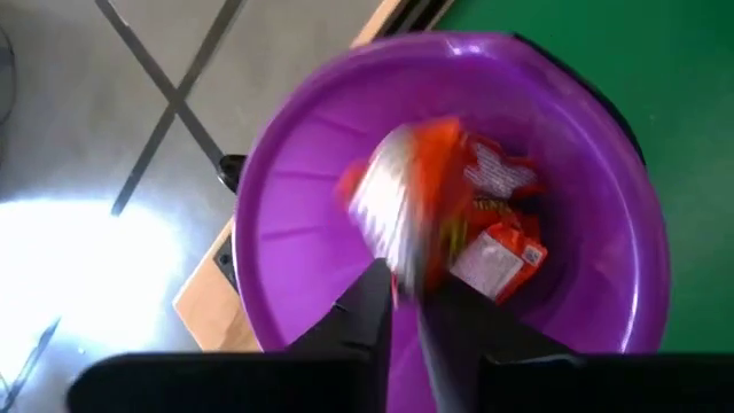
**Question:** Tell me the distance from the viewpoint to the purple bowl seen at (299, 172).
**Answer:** About 0.188 meters.

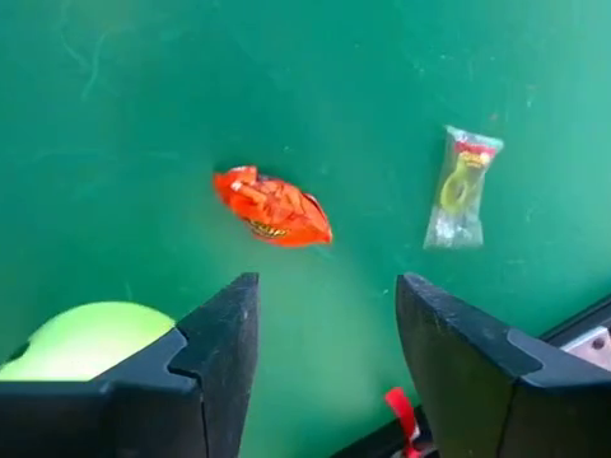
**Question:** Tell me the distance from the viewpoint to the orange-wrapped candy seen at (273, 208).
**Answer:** About 0.224 meters.

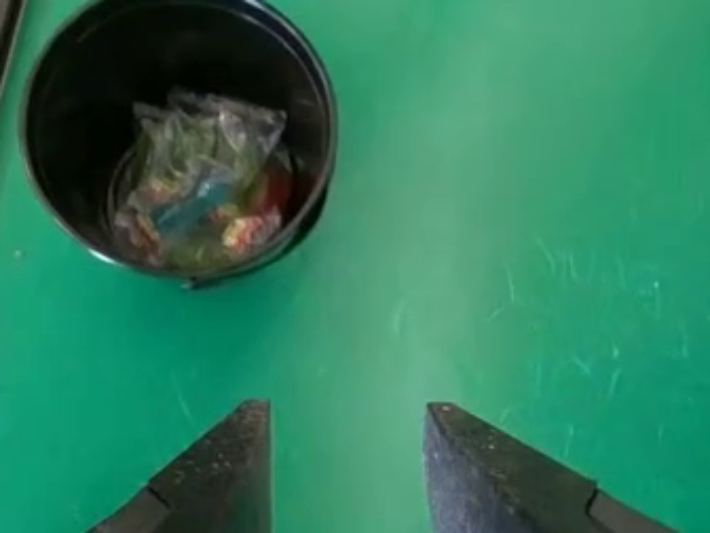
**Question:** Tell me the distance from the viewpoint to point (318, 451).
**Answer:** About 0.399 meters.

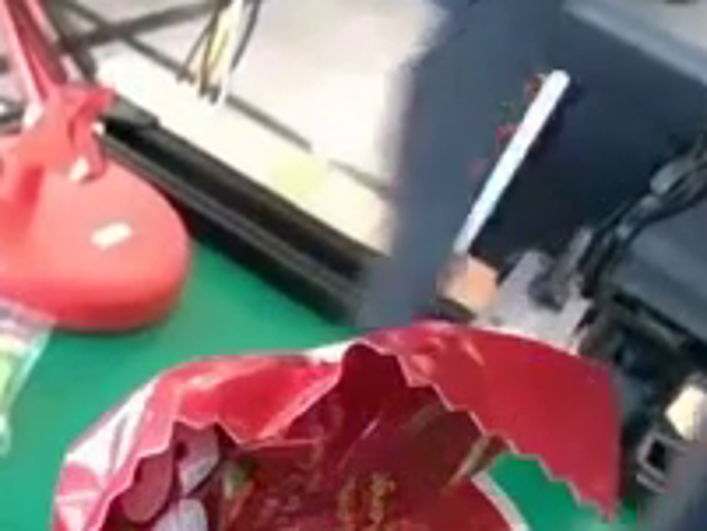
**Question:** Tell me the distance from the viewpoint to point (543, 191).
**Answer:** About 0.882 meters.

